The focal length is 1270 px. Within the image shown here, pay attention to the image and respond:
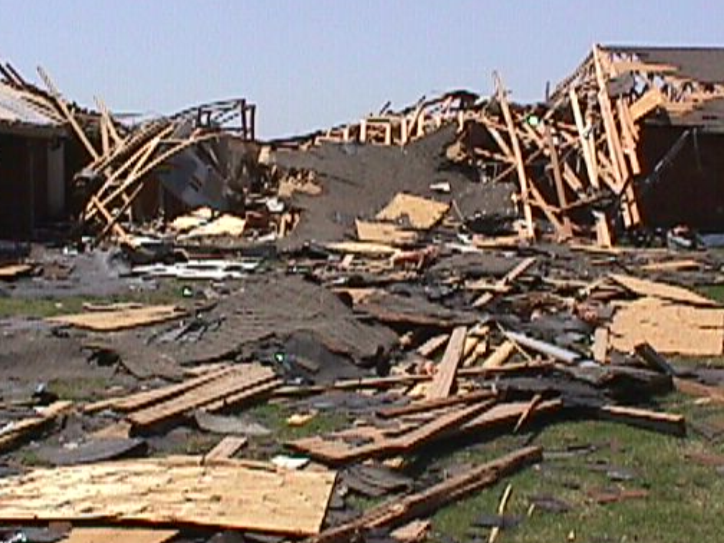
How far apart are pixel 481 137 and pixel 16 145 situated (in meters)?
10.1

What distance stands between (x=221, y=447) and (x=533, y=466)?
1919mm

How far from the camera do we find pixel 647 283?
16122 mm

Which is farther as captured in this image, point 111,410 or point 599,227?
point 599,227

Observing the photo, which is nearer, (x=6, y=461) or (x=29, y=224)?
(x=6, y=461)

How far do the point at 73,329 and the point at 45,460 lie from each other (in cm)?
503

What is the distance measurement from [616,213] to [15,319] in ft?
45.4

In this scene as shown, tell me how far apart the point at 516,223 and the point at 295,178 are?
5.42 meters

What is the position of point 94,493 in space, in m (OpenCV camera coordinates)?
(-1.39, 1.15, 6.65)

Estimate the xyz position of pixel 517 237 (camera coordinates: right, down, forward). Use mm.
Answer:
(2874, -622, 23425)

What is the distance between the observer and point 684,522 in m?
6.60

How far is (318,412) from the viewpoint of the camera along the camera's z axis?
9.19 metres

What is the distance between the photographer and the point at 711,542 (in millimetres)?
6267

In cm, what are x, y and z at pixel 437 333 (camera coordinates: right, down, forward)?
(71, 59, 1202)

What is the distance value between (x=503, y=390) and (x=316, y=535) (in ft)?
11.1

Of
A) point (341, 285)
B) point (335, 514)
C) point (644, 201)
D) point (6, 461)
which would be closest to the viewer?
point (335, 514)

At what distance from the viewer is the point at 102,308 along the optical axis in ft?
47.1

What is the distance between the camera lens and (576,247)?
72.0 feet

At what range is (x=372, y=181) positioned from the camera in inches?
1046

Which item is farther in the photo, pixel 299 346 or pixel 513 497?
pixel 299 346

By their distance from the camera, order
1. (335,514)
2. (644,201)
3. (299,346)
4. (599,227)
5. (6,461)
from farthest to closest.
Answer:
(644,201) → (599,227) → (299,346) → (6,461) → (335,514)

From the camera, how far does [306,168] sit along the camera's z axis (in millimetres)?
27223

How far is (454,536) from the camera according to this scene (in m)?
6.34
